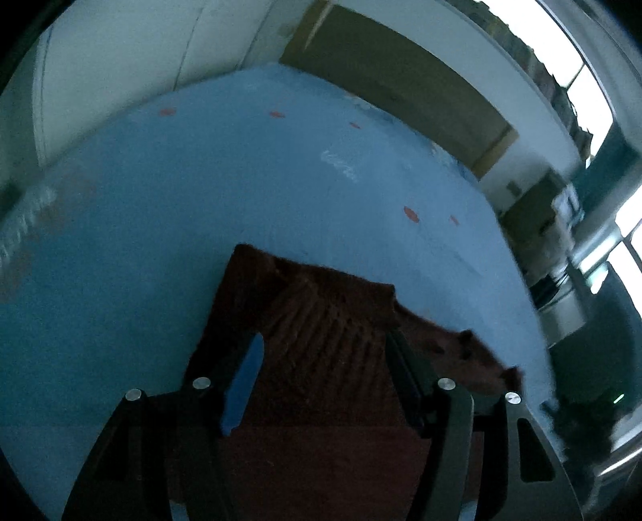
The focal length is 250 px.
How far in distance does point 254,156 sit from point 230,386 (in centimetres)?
40.4

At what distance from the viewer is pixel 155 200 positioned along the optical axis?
0.26 meters

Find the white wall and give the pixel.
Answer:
(120, 52)

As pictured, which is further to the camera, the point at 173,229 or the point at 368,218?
the point at 368,218

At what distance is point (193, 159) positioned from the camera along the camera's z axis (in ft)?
1.06

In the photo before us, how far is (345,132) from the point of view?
2.165 feet

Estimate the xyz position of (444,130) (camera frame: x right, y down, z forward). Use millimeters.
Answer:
(777, -901, 1270)

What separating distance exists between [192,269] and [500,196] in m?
2.10

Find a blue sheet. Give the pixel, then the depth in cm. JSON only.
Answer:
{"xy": [241, 180], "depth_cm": 33.9}

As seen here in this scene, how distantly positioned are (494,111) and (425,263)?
1519 millimetres

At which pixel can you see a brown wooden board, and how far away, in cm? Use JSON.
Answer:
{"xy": [401, 80], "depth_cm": 110.3}

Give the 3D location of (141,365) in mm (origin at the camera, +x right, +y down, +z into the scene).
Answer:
(-157, 82, 161)

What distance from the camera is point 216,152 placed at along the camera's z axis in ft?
1.16

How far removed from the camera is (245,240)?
283mm

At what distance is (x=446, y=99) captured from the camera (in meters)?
1.12

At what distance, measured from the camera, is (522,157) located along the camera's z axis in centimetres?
124.6

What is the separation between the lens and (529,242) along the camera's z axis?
4.496ft

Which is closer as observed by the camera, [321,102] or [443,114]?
[321,102]

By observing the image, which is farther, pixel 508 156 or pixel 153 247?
pixel 508 156

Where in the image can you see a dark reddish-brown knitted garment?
[321,313]

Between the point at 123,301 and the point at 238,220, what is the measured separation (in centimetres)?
17.1
